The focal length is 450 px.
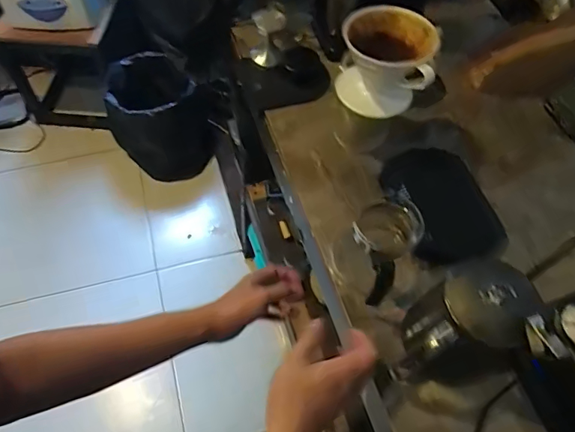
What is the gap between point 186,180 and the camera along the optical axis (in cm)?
167.8

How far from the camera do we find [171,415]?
47.74 inches

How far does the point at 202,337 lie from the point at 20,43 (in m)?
1.47

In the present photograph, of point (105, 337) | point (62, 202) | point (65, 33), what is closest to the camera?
point (105, 337)

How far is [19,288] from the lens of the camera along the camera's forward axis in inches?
60.88

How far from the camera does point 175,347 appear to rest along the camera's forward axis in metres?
0.50

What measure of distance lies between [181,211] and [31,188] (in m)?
0.58

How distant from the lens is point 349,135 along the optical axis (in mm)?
680

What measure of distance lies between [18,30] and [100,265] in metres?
0.85

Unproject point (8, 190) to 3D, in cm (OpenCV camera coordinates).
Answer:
(-105.9, -9.8, 160.0)

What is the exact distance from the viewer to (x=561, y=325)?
1.276 feet

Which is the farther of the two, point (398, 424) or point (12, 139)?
point (12, 139)

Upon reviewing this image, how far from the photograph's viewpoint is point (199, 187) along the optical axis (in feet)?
5.55

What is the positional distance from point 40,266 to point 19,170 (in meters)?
0.38

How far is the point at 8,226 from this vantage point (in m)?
1.57

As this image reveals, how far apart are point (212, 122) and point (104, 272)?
71.4 cm

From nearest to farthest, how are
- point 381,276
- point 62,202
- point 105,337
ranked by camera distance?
1. point 105,337
2. point 381,276
3. point 62,202

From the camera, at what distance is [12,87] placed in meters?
1.73

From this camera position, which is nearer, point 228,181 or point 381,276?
point 381,276

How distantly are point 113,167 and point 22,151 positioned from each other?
36.4cm

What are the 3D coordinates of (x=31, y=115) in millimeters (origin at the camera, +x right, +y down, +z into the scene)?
(-1028, -400, 1699)

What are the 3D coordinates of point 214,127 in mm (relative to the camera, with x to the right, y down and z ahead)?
(-304, -355, 1782)

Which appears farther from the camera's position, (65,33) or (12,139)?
(12,139)
